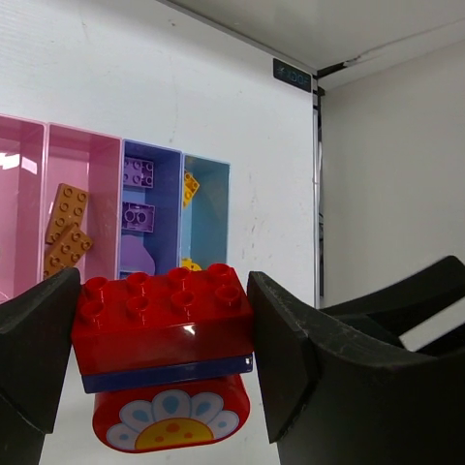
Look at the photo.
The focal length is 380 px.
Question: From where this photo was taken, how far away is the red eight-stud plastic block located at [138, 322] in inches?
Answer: 5.2 inches.

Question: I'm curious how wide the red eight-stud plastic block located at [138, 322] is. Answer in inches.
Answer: 1.3 inches.

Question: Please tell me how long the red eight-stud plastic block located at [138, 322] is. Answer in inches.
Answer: 2.4 inches.

